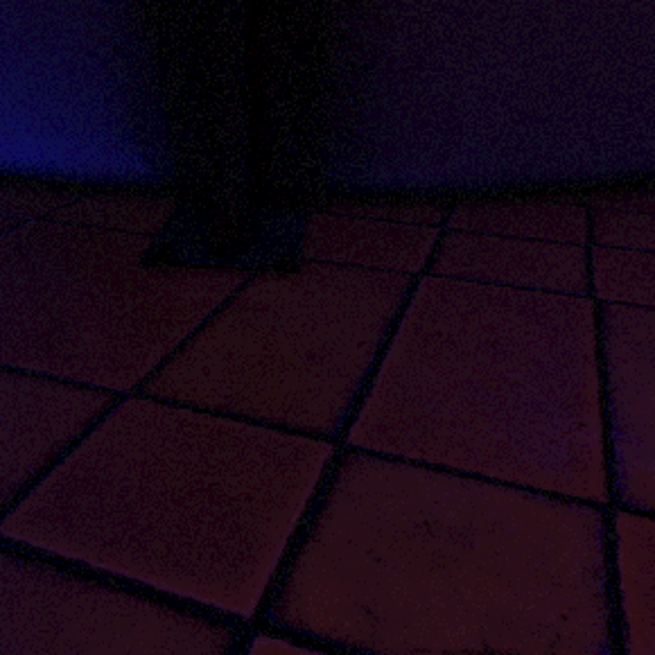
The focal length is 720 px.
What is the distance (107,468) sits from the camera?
121cm

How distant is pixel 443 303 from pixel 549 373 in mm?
382

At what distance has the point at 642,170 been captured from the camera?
10.0 ft

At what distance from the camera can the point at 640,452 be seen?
4.55 feet

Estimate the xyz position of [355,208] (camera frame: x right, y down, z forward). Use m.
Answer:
(0.08, -0.43, 2.65)

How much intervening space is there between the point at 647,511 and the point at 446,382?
45 centimetres

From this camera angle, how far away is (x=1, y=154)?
2.79 metres

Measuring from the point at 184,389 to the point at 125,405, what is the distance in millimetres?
129

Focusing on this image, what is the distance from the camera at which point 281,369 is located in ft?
5.14

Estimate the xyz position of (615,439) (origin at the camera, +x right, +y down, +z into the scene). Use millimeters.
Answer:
(509, 204, 1422)

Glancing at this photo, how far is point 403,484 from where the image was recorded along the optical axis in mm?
1246

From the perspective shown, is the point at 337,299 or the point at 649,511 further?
the point at 337,299

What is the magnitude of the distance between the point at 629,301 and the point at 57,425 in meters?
1.47

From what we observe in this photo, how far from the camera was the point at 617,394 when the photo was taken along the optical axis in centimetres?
157

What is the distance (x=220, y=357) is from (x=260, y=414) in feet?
0.79

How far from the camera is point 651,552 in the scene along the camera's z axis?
3.79 feet

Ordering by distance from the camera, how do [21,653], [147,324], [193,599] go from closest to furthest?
1. [21,653]
2. [193,599]
3. [147,324]

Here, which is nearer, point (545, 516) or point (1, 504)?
point (1, 504)

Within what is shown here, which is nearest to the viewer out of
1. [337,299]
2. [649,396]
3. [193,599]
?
[193,599]

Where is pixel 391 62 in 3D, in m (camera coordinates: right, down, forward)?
(0.19, -0.86, 2.40)

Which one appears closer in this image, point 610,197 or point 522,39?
point 522,39

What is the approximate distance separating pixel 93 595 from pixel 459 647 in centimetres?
49

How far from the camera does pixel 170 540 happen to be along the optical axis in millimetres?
1073
